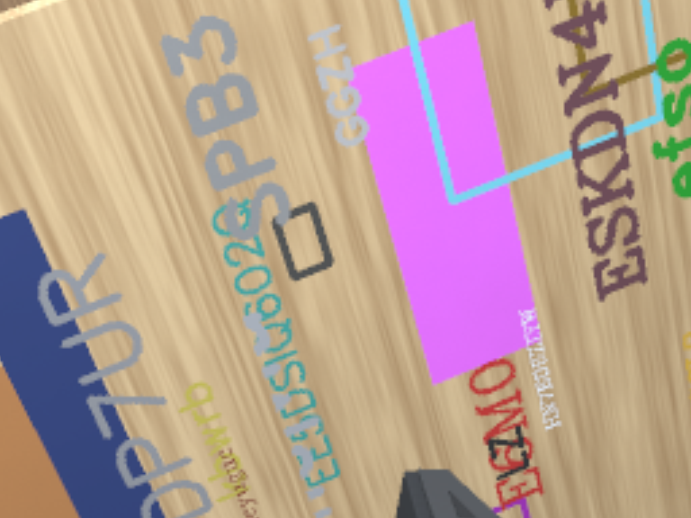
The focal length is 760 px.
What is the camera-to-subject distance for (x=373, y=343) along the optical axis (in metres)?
0.205

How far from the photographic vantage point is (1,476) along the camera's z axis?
17.8 cm

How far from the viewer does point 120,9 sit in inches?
6.46

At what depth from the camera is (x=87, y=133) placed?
0.167m

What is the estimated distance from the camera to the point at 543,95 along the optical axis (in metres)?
0.204

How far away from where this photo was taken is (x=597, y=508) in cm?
24.5

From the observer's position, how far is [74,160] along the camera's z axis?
0.168m

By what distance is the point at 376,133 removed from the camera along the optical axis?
19.1 centimetres
